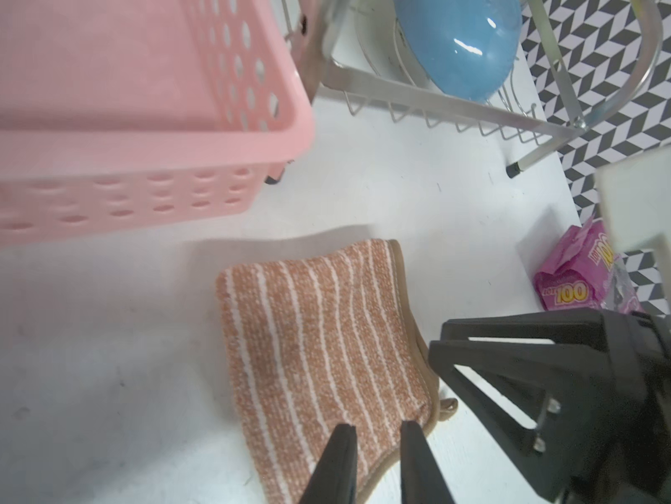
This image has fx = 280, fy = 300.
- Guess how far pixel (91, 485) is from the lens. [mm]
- It's 118mm away.
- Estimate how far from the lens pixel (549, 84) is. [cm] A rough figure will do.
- I'd say 51cm.
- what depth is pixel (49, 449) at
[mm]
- 115mm.
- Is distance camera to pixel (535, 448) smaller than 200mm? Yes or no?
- yes
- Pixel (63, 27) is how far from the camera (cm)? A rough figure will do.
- I'd say 15cm.
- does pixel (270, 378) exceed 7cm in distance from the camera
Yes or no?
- yes
